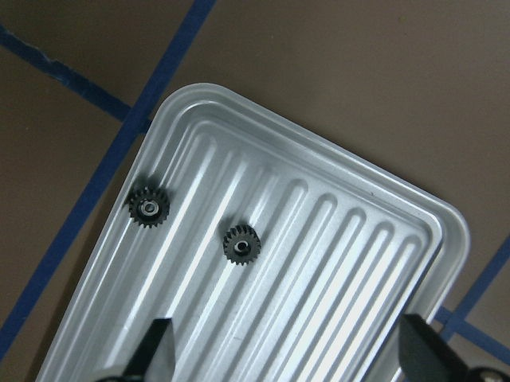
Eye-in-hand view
Q: Judging by the image, how wide do you think the gear @ 241,243 is? Tell me briefly.
A: Something like 2.0 centimeters.
